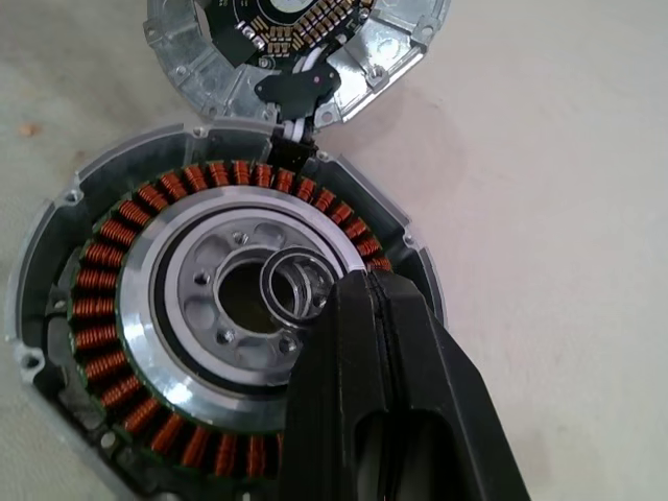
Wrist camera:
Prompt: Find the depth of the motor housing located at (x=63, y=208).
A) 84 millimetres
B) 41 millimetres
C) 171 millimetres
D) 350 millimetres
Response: A

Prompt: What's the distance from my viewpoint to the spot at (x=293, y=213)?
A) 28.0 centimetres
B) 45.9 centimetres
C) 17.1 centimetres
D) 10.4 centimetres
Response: D

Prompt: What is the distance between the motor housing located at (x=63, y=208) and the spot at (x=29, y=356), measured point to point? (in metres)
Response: 0.030 metres

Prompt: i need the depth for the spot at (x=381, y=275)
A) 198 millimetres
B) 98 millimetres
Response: B

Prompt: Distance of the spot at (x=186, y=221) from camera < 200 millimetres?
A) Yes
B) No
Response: A

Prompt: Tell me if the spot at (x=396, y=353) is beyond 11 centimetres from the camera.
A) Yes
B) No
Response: B

